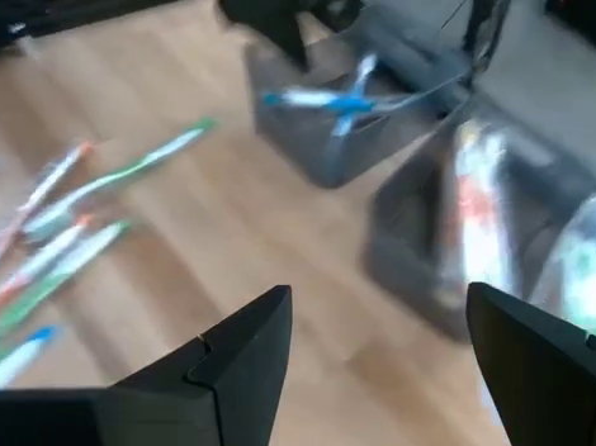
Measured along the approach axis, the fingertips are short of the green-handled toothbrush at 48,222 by 21.2 cm.
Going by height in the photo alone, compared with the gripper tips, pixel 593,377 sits lower.
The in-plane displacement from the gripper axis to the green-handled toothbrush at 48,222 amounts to 25.1 cm left and 5.4 cm down.
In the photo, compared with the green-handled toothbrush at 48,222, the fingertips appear lower.
